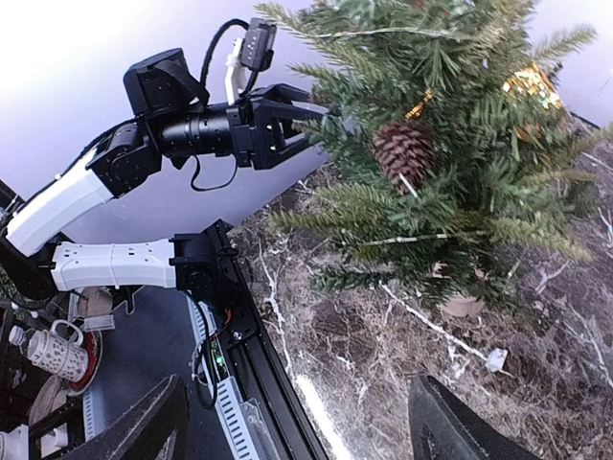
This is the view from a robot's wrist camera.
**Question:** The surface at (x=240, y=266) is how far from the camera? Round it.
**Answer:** 61 centimeters

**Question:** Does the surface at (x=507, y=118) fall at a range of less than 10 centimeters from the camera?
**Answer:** No

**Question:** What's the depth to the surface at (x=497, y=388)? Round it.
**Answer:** 30 centimeters

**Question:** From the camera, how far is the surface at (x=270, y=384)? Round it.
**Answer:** 44 centimeters

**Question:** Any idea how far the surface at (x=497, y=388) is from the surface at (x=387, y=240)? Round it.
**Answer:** 26 centimeters

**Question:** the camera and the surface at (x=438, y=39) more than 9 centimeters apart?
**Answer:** Yes

